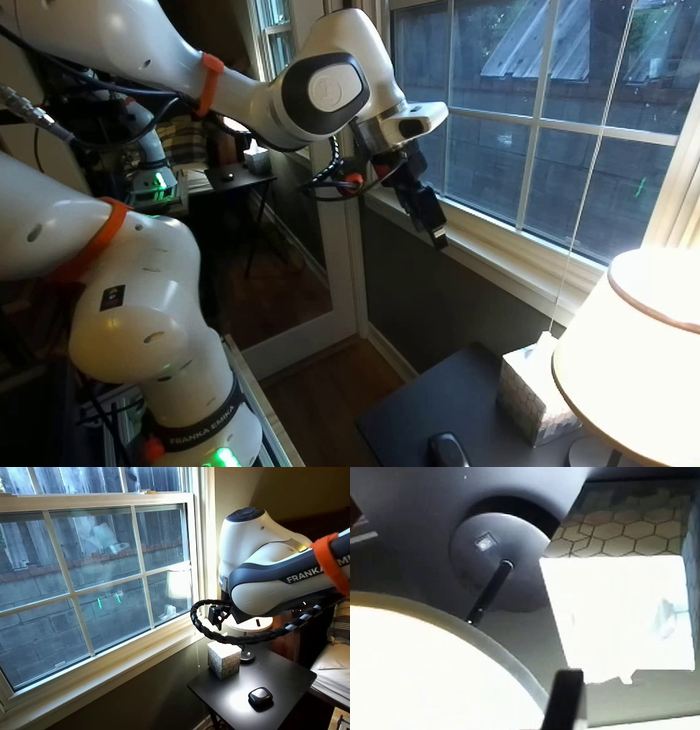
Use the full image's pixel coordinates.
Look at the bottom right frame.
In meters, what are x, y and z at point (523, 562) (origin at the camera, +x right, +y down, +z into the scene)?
(-0.001, -0.034, 0.608)

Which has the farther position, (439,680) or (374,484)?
(374,484)

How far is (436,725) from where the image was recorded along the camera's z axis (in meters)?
0.371

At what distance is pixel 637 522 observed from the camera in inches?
19.03

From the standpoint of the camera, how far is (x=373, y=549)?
83.1 centimetres

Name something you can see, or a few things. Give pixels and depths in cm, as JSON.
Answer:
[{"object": "lamp shade", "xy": [366, 704], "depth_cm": 36.8}, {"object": "hexagon-patterned tissue box", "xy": [629, 527], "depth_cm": 48.2}]

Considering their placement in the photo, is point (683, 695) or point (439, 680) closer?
point (439, 680)

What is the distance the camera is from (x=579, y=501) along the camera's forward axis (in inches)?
21.15

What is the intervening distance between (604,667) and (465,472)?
23.1 centimetres

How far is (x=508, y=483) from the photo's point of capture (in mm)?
596

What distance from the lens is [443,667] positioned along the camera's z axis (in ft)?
1.221

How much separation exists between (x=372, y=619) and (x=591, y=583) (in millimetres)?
169

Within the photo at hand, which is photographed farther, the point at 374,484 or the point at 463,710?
the point at 374,484

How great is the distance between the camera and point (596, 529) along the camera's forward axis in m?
0.488

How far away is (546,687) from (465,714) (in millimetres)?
391

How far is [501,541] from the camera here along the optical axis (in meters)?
0.601

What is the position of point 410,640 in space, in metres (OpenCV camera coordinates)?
(-0.065, 0.024, 0.371)

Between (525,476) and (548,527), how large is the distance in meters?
0.051
